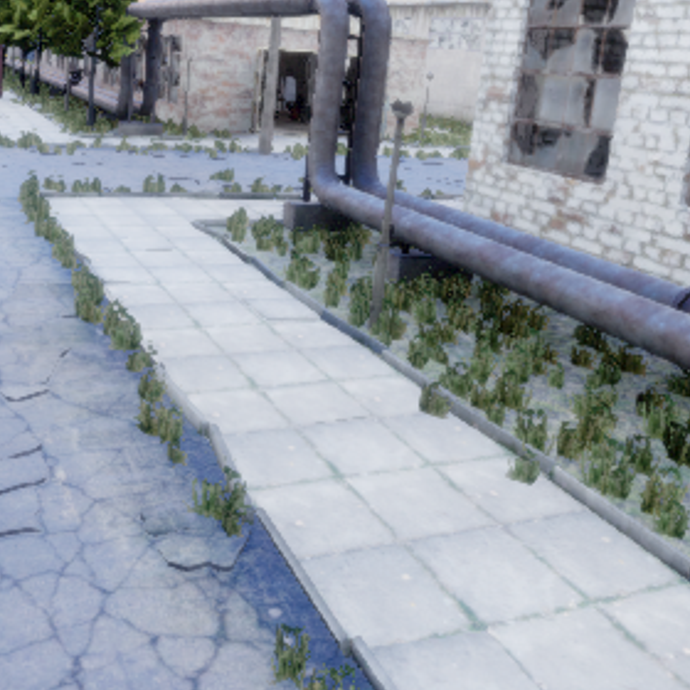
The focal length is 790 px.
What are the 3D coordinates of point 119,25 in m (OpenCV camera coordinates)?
(-8.86, -12.58, 28.55)

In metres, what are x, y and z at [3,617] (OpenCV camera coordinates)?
(-2.32, 1.79, 5.42)

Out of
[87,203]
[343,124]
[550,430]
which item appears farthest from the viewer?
[343,124]

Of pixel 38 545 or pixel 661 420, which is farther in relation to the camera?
pixel 661 420

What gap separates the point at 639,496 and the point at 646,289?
12.1 feet

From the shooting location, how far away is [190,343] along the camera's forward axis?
10395 mm

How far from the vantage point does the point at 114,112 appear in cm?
3110

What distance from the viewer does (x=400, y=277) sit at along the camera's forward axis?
46.5 feet

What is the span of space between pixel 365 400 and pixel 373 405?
0.44 ft

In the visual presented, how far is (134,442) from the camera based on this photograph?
782 centimetres

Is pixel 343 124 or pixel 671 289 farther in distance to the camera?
pixel 343 124

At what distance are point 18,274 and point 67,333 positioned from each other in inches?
107

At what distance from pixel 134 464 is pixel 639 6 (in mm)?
12594

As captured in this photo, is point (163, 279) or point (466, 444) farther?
point (163, 279)

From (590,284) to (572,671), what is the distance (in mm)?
5770

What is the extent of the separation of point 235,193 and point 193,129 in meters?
14.4

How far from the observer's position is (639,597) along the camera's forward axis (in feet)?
22.8

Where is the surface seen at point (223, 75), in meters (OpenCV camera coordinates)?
(-5.48, -12.20, 33.75)

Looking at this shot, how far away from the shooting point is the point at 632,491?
8527 millimetres

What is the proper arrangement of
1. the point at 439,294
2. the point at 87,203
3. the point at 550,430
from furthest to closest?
the point at 87,203 > the point at 439,294 > the point at 550,430

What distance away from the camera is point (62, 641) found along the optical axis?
534 centimetres

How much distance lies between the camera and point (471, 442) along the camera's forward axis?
8973 mm

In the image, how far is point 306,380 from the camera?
9829 mm
